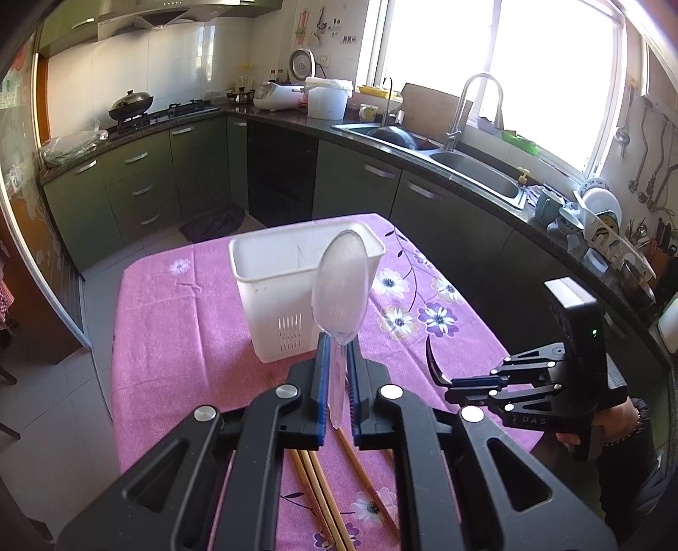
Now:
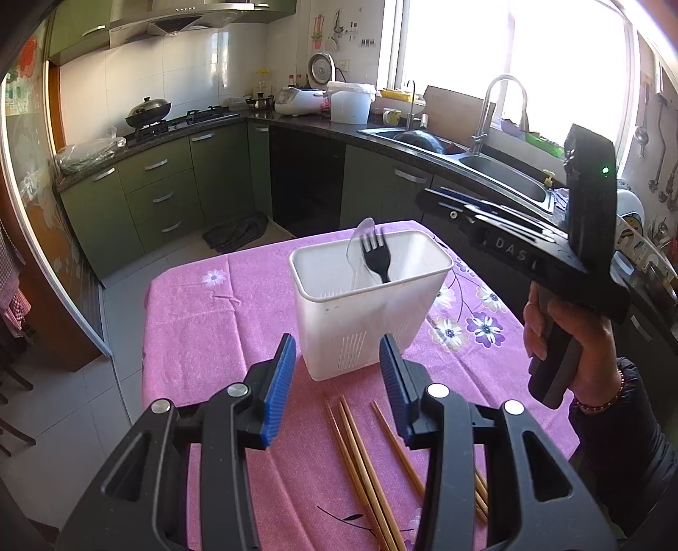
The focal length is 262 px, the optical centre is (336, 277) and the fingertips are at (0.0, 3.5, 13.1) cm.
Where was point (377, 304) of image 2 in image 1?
[309, 286]
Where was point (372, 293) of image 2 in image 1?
[301, 275]
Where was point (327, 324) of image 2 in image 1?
[260, 305]
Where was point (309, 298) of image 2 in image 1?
[240, 279]
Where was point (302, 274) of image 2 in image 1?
[239, 259]
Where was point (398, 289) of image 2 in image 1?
[329, 272]
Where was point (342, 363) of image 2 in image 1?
[285, 345]
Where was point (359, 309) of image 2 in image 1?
[289, 291]
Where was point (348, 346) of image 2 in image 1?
[286, 328]
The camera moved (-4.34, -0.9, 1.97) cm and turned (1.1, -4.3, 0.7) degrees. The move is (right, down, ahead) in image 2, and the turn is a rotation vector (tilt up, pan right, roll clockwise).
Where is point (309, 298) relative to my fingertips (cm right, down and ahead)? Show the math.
Same point in image 1: (240, 279)
Lens distortion: too large to triangulate
Depth by eye ≈ 18.7 cm
Right of the camera = (x - centre x) × depth / focal length = (309 - 336) × 18.7 / 262 = -1.9 cm
Down from the camera = (y - centre y) × depth / focal length = (298 - 277) × 18.7 / 262 = 1.5 cm
From the fingertips = (right, down, depth) - fingertips = (-1.9, 1.5, 18.7) - (0.0, 3.5, 13.1) = (-1.9, -2.0, 5.6) cm
Between the fingers? no
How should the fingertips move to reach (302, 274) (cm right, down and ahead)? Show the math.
Same point in image 1: (239, 259)
Lens distortion: too large to triangulate
Depth by eye ≈ 23.7 cm
Right of the camera = (x - centre x) × depth / focal length = (302 - 336) × 23.7 / 262 = -3.1 cm
Down from the camera = (y - centre y) × depth / focal length = (274 - 277) × 23.7 / 262 = -0.3 cm
From the fingertips = (right, down, depth) - fingertips = (-3.1, -0.3, 23.7) - (0.0, 3.5, 13.1) = (-3.1, -3.8, 10.6) cm
Between the fingers? no
